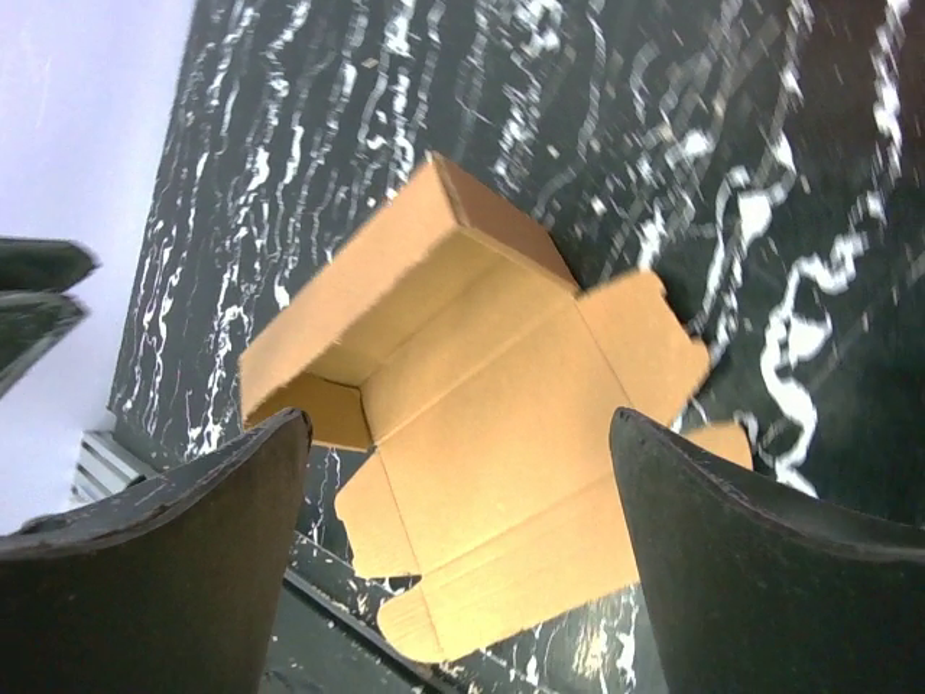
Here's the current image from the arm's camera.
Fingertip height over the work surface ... 15.6 cm
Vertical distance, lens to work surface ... 27.4 cm
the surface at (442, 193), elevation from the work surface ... 9.4 cm
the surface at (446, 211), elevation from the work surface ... 9.6 cm
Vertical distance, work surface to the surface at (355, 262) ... 9.2 cm
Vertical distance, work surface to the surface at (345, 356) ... 3.1 cm
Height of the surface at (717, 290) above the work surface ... 0.0 cm
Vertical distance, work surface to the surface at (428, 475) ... 0.0 cm
